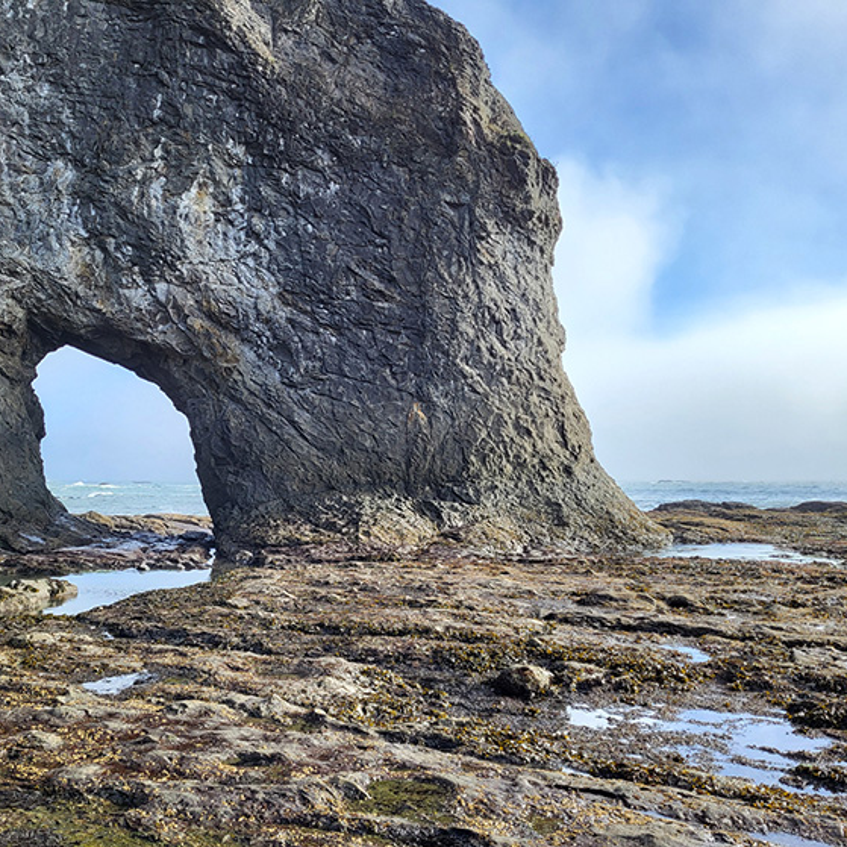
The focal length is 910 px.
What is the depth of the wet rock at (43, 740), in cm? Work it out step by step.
Edges: (19, 736), (63, 744)
Real size: about 27.5 cm
Size in pixels = sqrt((63 - 19)^2 + (744 - 736)^2) = 45 px
Distance = focal length * real size / size in pixels = 910 * 27.5 / 45 = 556.1 cm
